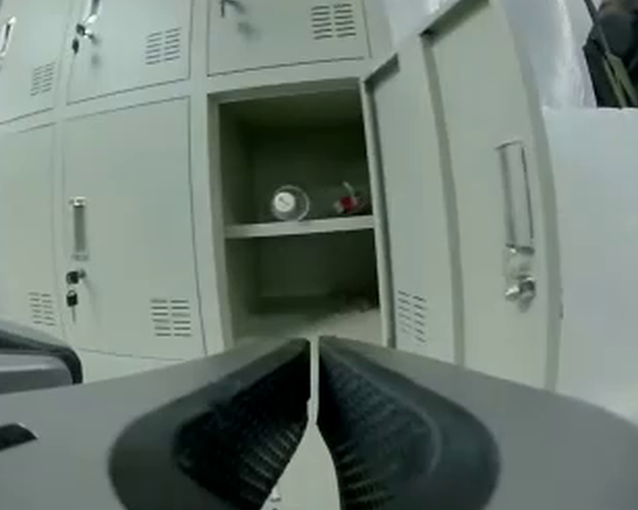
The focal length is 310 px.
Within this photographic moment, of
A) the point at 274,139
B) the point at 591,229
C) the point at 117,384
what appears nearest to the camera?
the point at 117,384

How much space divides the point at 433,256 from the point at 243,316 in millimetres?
415

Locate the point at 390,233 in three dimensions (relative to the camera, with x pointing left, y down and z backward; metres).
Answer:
(-0.102, -0.029, -0.445)

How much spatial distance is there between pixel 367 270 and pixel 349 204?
0.232 meters

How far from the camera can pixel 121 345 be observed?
1.620ft

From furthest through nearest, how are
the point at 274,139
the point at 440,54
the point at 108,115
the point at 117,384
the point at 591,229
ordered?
the point at 274,139 > the point at 108,115 > the point at 591,229 > the point at 440,54 > the point at 117,384

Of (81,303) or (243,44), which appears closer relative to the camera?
(243,44)

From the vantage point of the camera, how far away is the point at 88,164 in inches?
17.81

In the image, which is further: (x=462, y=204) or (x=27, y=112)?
(x=27, y=112)

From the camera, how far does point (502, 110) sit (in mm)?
230

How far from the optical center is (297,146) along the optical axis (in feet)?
2.506

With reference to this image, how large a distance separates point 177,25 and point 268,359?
1.857 ft

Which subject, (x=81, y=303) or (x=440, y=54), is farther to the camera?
(x=81, y=303)

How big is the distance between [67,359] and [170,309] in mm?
362

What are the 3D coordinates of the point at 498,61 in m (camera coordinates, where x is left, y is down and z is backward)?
(-0.160, -0.161, -0.217)

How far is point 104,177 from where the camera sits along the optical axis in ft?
1.488

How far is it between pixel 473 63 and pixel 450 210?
0.150 metres

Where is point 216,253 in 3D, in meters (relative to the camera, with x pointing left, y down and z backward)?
(0.154, 0.002, -0.465)

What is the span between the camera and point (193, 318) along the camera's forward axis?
478 mm

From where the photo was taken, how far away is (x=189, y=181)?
0.448 metres

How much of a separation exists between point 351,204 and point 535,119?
1.649 ft

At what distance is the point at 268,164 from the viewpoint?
0.772 m

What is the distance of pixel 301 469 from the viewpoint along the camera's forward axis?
1.681ft
